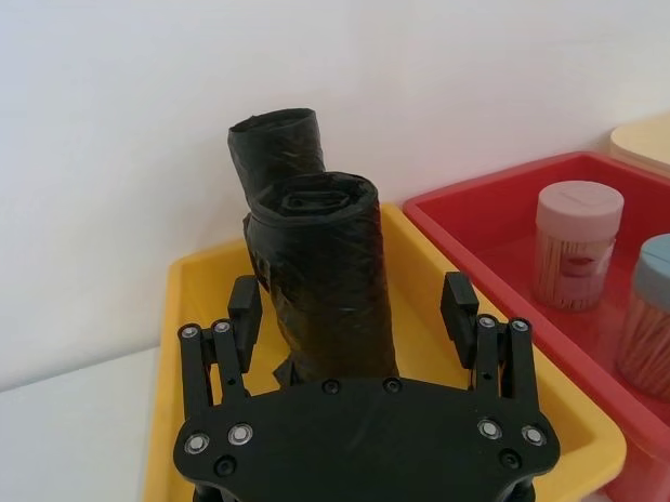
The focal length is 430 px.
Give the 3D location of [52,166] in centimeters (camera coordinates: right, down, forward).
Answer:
(-18.4, -5.5, 27.6)

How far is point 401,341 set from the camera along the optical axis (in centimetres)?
31.3

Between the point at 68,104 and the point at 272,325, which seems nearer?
the point at 68,104

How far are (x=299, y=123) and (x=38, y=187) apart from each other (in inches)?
7.31

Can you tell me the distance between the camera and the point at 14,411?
31.8 centimetres

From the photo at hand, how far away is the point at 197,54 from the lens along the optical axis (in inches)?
10.34

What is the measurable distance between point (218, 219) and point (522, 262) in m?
0.260

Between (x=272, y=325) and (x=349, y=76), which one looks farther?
(x=272, y=325)

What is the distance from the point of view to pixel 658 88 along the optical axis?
15.42 inches

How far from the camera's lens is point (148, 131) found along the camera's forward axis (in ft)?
0.927

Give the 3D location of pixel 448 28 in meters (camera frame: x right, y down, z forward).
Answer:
(0.081, -0.158, 0.299)

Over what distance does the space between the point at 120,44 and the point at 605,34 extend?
369 mm

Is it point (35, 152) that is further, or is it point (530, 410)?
point (35, 152)

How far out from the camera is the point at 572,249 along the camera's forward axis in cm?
28.6

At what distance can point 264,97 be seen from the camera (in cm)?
28.6

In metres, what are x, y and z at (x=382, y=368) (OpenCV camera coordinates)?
(0.021, 0.053, 0.190)

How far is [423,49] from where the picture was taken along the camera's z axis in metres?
0.298

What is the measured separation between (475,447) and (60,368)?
36.6 cm

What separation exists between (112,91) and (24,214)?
107 mm

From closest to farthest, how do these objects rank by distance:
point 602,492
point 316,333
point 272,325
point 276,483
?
point 276,483, point 316,333, point 602,492, point 272,325

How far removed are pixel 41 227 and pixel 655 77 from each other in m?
0.527

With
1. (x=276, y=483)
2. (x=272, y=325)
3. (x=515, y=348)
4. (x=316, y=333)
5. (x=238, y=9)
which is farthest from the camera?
(x=272, y=325)

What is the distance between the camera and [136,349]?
1.204ft
